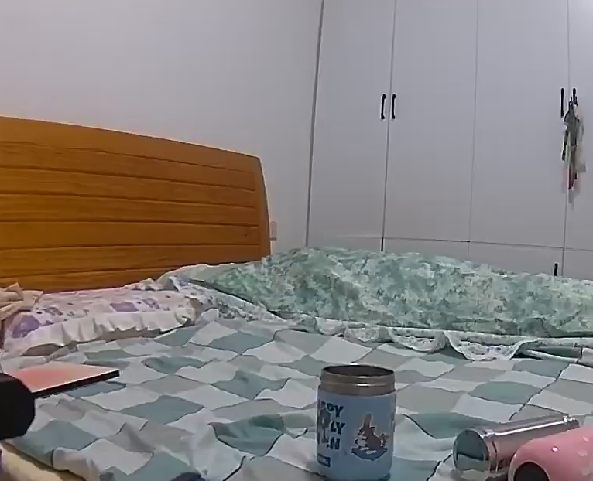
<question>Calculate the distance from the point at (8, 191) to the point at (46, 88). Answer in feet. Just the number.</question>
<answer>1.4</answer>
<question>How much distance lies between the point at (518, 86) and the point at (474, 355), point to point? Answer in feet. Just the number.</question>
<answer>5.4</answer>
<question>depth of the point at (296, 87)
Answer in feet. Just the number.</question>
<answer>9.5</answer>
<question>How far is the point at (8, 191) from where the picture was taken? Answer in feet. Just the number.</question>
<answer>5.1</answer>
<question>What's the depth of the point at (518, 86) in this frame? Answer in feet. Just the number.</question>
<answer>7.8</answer>
